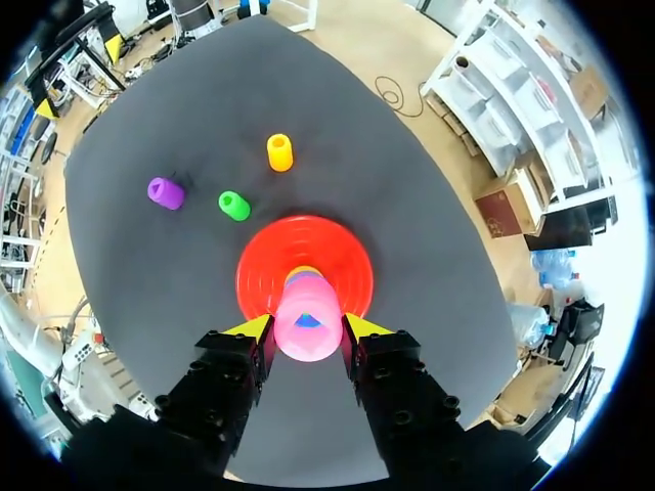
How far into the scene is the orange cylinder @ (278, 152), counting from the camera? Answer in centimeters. 24.5
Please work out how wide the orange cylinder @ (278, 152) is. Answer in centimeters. 3.0
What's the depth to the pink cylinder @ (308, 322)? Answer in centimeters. 11.3
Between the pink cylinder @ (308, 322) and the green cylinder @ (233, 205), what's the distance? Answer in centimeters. 16.6
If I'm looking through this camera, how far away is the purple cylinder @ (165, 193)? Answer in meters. 0.226
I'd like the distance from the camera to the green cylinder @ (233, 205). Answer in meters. 0.228
